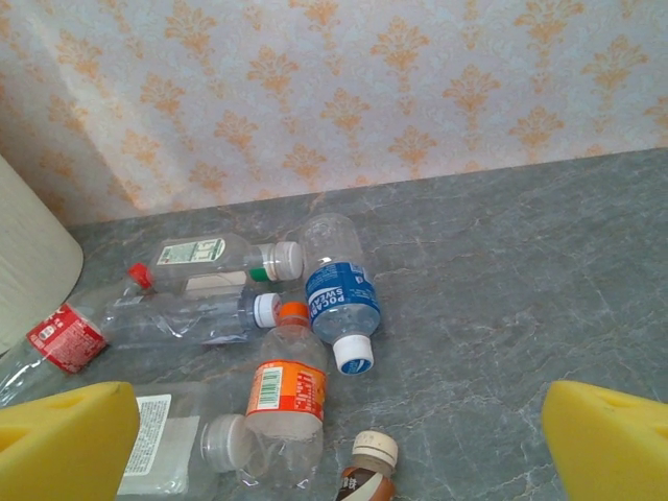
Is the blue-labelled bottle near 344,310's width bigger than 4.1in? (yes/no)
No
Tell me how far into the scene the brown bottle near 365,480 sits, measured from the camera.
10.5in
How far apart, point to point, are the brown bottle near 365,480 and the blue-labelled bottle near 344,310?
4.9in
